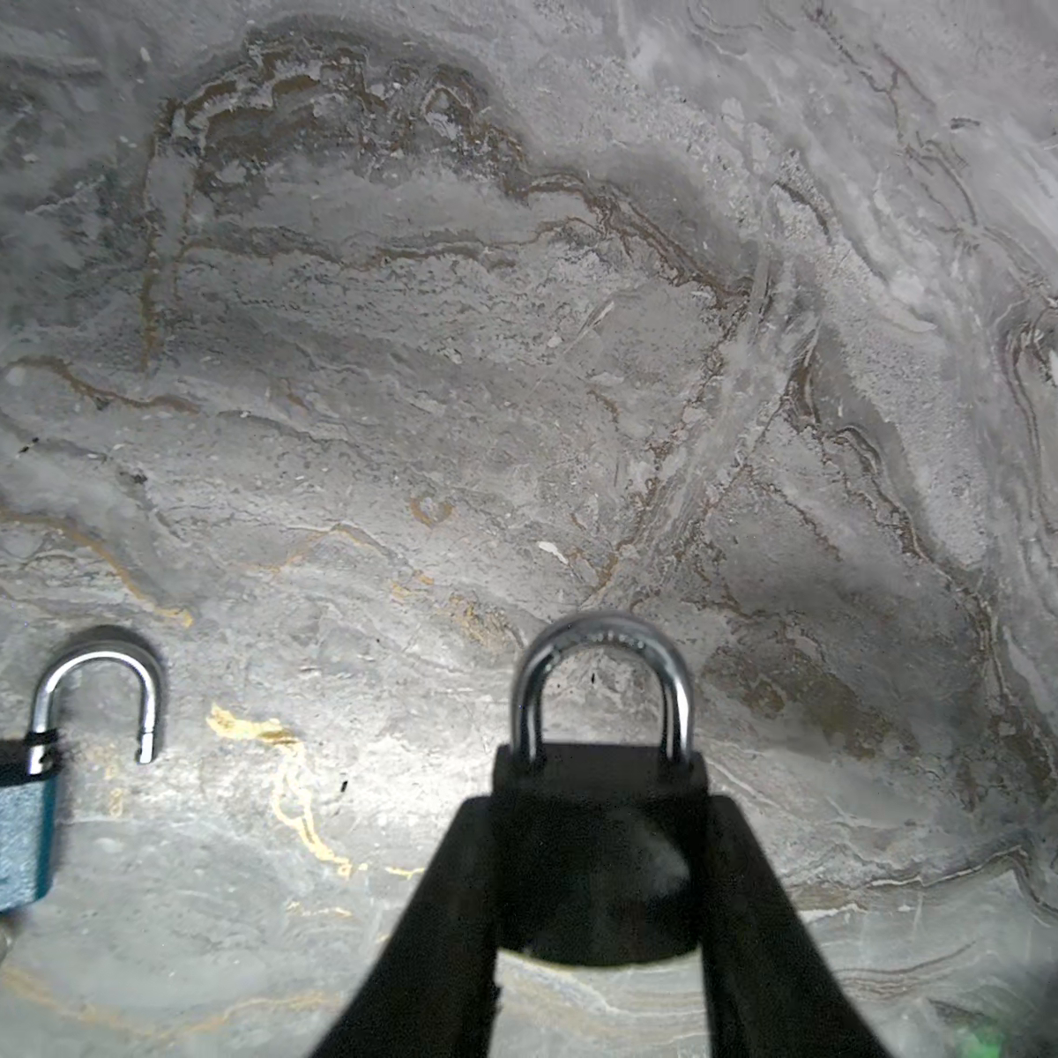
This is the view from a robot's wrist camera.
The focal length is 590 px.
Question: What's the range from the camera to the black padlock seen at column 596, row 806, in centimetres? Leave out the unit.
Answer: 8.2

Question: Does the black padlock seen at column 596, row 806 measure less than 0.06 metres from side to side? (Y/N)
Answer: Y

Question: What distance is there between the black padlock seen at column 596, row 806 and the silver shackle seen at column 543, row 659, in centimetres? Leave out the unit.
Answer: 2.0

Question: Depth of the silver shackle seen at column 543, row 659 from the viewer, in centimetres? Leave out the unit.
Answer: 8.8

